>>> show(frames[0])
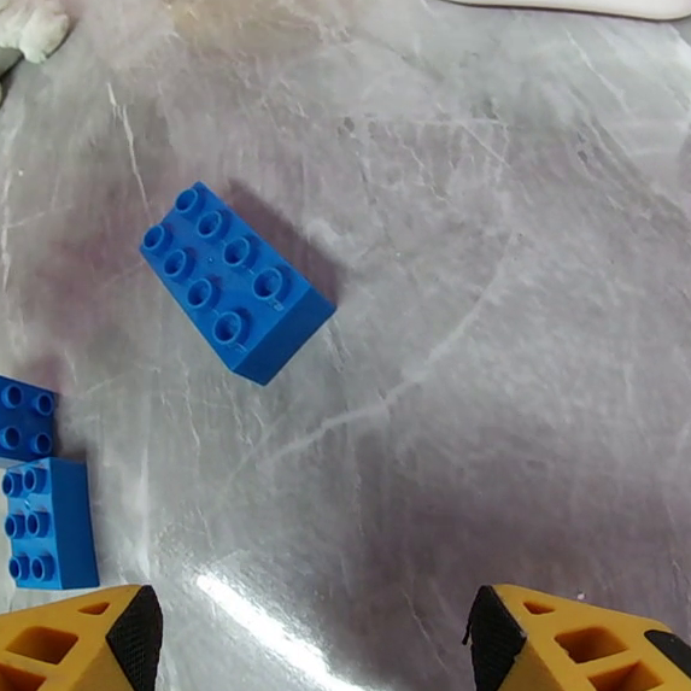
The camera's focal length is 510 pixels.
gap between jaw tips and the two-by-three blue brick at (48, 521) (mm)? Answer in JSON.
{"answer_mm": 113}
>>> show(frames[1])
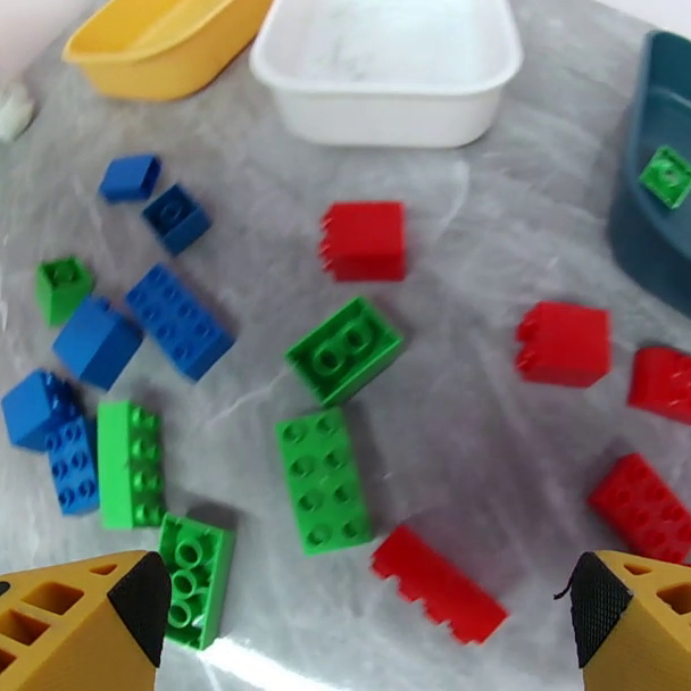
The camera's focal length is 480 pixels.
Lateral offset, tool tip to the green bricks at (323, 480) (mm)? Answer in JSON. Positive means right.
{"right_mm": -21}
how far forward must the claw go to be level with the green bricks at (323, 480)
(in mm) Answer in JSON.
{"answer_mm": 100}
